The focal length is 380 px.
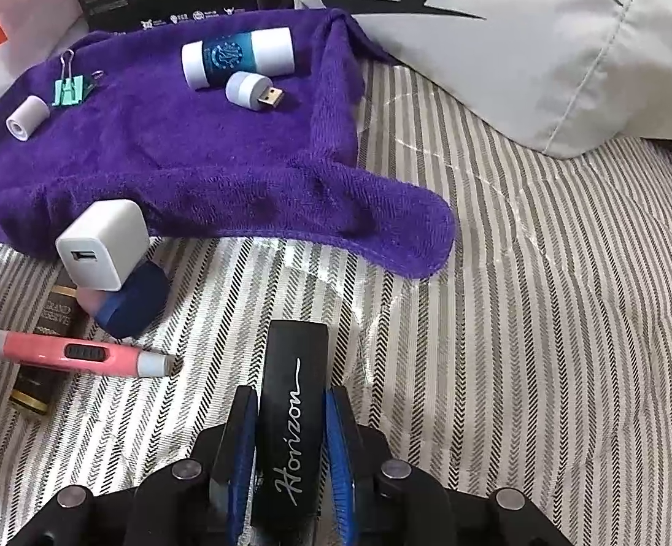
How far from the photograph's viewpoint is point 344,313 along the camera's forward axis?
0.497 ft

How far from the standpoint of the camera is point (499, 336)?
0.479 feet

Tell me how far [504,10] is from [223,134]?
0.592 feet

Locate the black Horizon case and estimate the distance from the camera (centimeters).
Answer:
[291, 424], 10.4 centimeters

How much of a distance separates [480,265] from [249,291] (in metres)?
0.103

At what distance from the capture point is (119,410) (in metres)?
0.126

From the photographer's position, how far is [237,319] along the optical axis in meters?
0.149

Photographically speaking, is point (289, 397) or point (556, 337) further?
point (556, 337)

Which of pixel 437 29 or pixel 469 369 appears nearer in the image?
pixel 469 369

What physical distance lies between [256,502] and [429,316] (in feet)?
0.316

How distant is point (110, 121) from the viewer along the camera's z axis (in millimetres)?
227

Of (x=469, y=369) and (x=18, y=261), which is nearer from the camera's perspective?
(x=469, y=369)

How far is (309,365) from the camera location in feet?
0.381

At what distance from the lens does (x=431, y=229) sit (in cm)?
14.2

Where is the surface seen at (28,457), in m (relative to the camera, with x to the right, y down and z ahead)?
(-0.133, 0.080, 0.109)

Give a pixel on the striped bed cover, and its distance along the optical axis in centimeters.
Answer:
(560, 345), 14.3 centimeters

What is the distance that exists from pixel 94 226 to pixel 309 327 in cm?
8.9

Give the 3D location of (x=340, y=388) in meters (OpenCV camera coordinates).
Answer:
(0.002, 0.036, 0.113)

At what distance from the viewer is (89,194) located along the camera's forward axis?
0.465 ft
